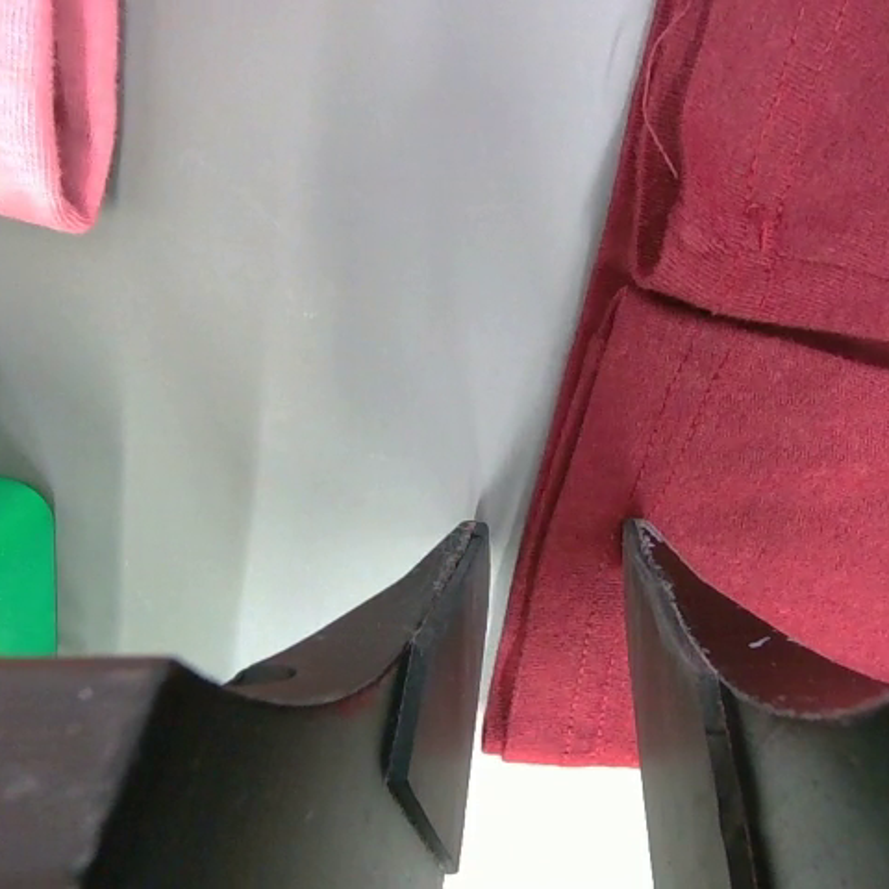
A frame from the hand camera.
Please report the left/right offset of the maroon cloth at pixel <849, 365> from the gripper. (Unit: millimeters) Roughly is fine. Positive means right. 55
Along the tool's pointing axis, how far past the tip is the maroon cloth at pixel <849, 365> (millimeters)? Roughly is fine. 16
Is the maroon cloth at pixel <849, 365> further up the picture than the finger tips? yes
